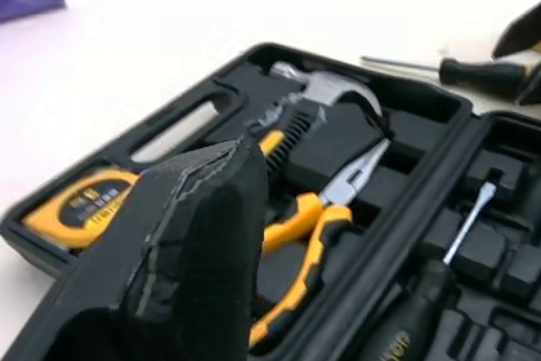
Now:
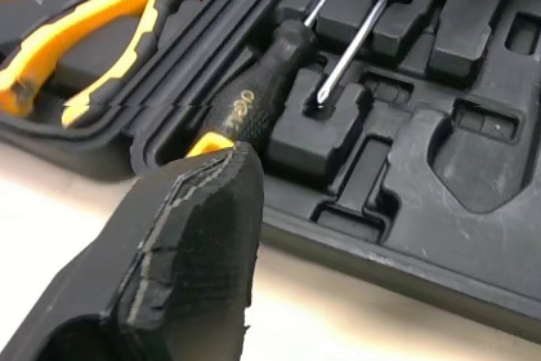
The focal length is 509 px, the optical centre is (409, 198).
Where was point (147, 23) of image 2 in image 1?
[313, 255]
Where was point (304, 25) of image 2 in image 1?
[445, 262]
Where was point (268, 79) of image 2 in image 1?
[418, 320]
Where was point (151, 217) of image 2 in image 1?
on the gripper
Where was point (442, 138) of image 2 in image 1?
out of view
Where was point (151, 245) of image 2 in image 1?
on the gripper
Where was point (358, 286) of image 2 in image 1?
out of view
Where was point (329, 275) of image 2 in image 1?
out of view
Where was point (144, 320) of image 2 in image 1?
on the gripper
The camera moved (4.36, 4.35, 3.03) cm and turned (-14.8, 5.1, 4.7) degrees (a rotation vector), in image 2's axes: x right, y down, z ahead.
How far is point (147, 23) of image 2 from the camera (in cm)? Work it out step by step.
Match in image 1: (313, 255)
Lens distortion: small
Without the rotation = (313, 255) rotated by (14.8, -5.1, -4.7) degrees = (264, 132)
Disparity in x = 264 - 147 = 117 px
Pixels from centre = 264 - 409 = -145 px
Depth = (focal length · move right - pixels from centre · move ahead) / disparity = (509 · 4.36 - (-145) · 3.03) / 117 = (2219.24 - (-439.35)) / 117 = 2658.59 / 117 = 22.7 cm
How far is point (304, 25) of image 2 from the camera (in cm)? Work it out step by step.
Match in image 1: (445, 262)
Lens distortion: small
Without the rotation = (445, 262) rotated by (14.8, -5.1, -4.7) degrees = (399, 129)
Disparity in y = 129 - 25 = 104 px
Pixels from centre = 129 - 198 = -69 px
Depth = (focal length · move down - pixels from centre · move ahead) / disparity = (509 · 4.35 - (-69) · 3.03) / 104 = (2214.15 - (-209.07)) / 104 = 2423.22 / 104 = 23.3 cm
